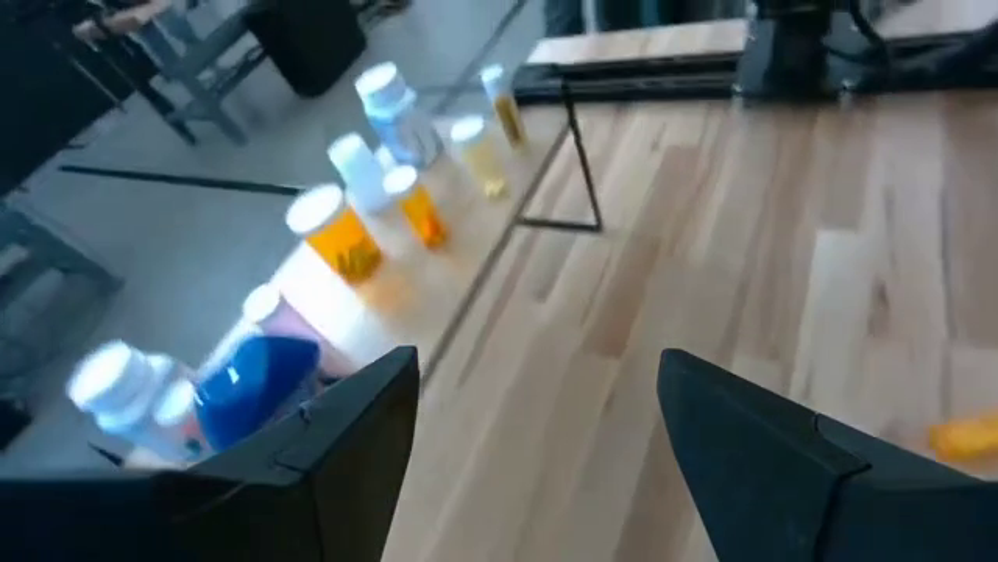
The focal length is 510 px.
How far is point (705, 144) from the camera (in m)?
0.577
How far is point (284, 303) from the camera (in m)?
0.322
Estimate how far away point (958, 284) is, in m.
0.386
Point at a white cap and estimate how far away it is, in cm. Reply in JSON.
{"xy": [317, 208], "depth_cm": 36.3}
